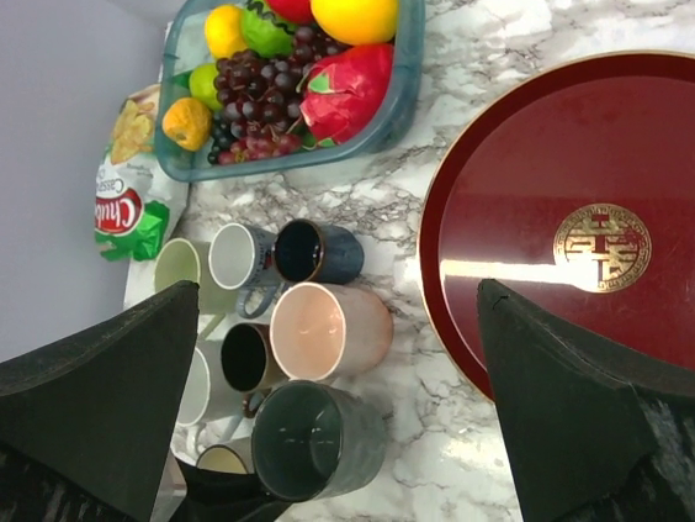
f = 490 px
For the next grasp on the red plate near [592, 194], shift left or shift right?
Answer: right
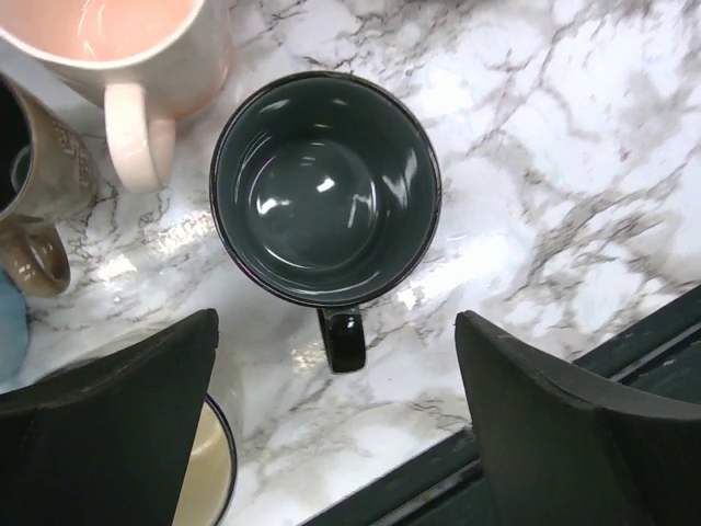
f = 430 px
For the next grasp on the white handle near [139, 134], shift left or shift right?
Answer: left
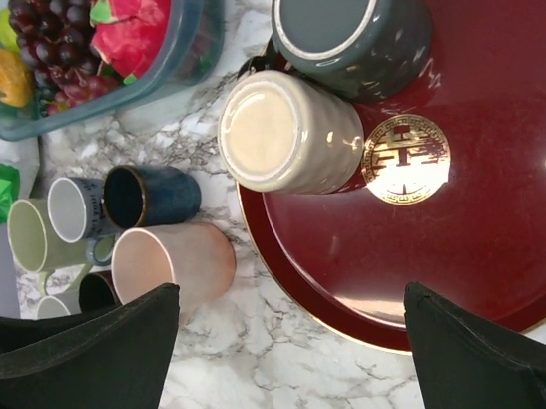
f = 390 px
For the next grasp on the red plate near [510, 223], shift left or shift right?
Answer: right
